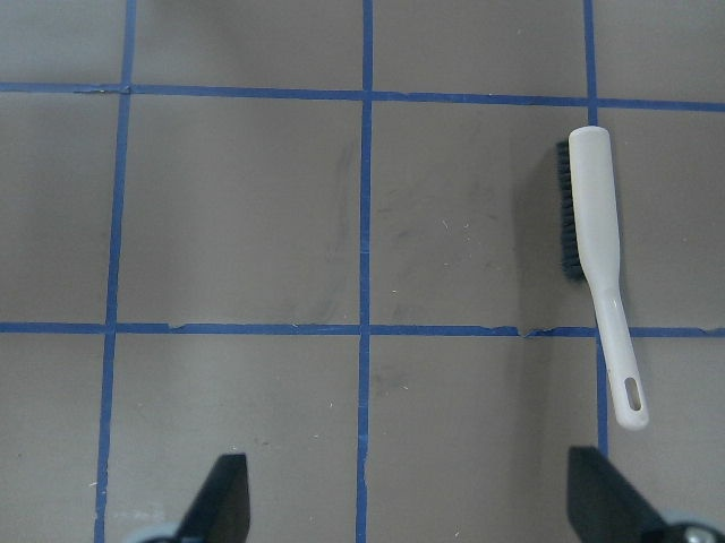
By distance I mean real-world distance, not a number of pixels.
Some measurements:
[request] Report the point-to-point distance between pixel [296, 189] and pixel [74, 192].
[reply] ~0.216 metres.
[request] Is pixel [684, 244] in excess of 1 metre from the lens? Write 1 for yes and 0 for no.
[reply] 0
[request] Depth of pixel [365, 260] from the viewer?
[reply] ~0.521 metres.
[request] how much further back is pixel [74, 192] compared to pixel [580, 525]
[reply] ~0.374 metres.
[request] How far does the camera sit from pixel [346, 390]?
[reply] ~0.509 metres.
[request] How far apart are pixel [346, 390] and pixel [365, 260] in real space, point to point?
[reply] ~0.128 metres.
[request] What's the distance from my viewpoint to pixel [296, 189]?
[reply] ~0.523 metres.
